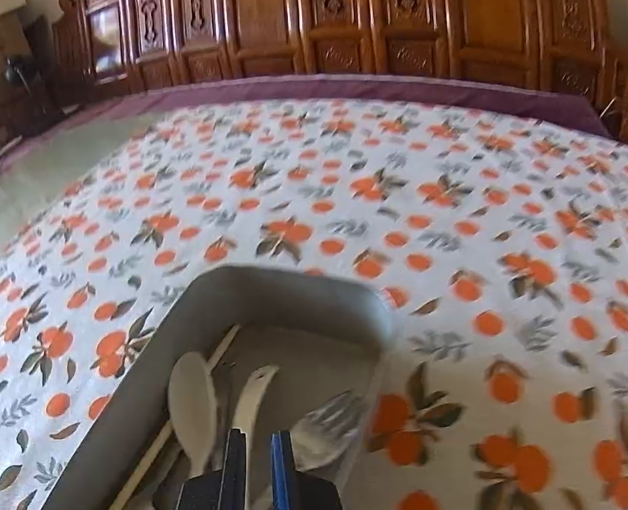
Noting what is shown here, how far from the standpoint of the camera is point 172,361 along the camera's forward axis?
0.224 meters

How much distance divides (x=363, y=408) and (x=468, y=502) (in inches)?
3.03

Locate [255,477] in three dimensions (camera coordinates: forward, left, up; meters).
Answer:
(0.192, 0.028, -0.114)

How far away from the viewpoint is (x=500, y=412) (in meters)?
0.211

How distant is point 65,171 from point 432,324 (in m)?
0.631

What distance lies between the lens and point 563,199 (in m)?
0.377

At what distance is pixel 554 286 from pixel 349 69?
1.091m

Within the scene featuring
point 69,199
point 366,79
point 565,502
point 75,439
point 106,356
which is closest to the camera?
point 565,502

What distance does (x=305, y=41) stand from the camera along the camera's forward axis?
1206 mm

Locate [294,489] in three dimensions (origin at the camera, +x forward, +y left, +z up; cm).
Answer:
(8.4, 0.3, -5.3)

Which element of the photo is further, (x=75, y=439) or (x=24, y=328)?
(x=24, y=328)

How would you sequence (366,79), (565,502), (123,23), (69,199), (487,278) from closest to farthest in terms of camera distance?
(565,502)
(487,278)
(69,199)
(366,79)
(123,23)

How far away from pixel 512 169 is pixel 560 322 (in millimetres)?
228

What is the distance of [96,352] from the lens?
10.91 inches

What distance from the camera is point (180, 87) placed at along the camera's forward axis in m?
1.383

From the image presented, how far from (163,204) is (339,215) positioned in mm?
199

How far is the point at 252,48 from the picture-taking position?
1.273 m

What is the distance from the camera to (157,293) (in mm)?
321

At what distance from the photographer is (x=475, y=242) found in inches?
13.03

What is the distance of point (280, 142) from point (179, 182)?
0.138 m

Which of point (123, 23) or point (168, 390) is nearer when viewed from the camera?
point (168, 390)

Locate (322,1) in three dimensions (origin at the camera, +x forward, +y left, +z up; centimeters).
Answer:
(112.7, -5.2, 79.2)

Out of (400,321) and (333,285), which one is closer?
(333,285)
